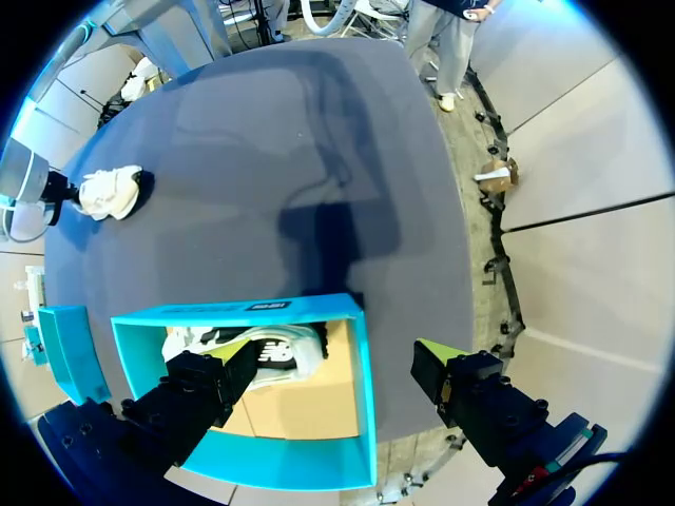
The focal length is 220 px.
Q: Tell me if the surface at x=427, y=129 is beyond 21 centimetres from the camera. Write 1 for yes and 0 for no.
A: 1
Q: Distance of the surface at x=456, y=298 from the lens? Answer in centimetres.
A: Depth: 35.9 centimetres.
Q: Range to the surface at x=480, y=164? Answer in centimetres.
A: Maybe 120.8 centimetres.
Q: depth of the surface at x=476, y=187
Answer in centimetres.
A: I'd say 119.8 centimetres.
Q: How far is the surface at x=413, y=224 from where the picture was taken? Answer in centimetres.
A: It's roughly 36.1 centimetres from the lens.
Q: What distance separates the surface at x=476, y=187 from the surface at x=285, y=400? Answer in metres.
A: About 1.511 metres.
